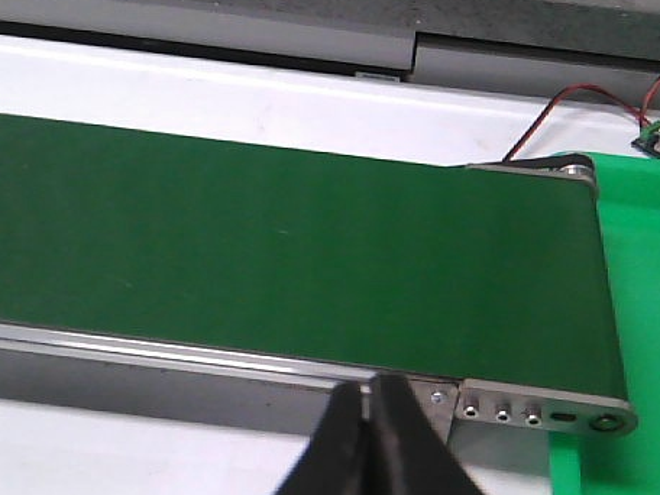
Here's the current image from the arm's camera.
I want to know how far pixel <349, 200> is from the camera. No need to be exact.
16 inches
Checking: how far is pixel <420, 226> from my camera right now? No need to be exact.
15 inches
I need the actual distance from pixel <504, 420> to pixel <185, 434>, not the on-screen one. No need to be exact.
6 inches
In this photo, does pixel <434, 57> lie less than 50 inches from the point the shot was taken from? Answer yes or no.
Yes
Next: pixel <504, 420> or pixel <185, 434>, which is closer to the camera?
Pixel <504, 420>
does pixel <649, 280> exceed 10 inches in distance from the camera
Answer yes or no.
Yes
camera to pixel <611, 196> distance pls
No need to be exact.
20 inches
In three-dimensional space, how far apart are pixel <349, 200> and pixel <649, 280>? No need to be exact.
8 inches
